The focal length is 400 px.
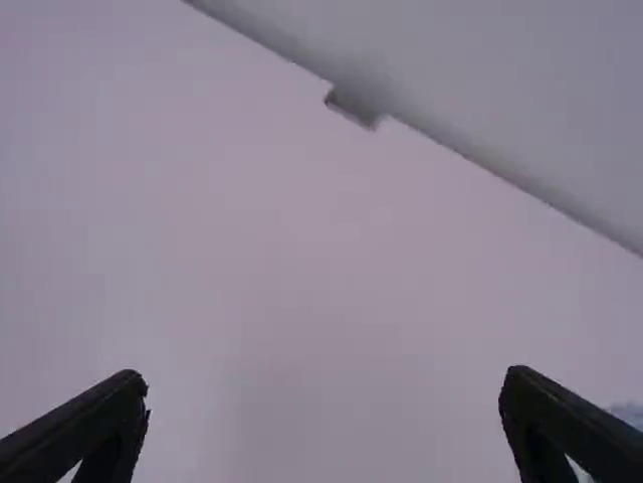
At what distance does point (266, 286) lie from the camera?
0.350m

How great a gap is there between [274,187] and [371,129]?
129mm

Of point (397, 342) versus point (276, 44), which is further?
point (276, 44)

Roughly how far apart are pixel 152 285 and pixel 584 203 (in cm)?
45.1

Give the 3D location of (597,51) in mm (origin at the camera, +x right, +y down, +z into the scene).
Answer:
(216, -153, 308)

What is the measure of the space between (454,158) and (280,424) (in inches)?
12.64

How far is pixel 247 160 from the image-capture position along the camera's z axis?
1.279ft

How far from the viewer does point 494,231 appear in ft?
1.339

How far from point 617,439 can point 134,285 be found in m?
0.341

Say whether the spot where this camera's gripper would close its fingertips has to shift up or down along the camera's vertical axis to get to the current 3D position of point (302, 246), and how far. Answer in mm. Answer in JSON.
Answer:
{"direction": "up", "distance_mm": 35}

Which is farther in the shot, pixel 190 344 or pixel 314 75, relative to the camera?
pixel 314 75

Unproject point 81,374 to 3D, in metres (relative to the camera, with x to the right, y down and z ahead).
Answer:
(-0.188, 0.100, 0.304)

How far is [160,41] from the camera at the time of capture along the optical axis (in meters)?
0.422

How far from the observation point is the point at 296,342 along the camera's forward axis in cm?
33.8

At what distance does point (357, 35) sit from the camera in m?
0.401

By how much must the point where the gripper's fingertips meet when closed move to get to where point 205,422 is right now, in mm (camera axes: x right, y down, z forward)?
(-93, 103, 212)

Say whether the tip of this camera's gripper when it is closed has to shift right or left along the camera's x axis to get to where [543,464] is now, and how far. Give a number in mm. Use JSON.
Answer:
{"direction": "right", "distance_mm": 45}

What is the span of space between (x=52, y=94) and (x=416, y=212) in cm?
37.7

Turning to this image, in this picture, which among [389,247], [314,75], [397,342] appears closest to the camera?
[397,342]

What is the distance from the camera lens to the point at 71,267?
1.080 feet

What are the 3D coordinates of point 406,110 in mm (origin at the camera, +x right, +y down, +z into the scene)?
(95, -154, 445)

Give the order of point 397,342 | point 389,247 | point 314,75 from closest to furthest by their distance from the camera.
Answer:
point 397,342, point 389,247, point 314,75

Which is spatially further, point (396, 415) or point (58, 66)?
point (58, 66)

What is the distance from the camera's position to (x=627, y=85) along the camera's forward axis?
1.038 ft

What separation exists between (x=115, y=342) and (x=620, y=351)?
0.467 metres

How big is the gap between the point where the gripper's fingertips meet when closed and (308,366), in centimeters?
24.8

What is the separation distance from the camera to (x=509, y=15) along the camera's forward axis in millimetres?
317
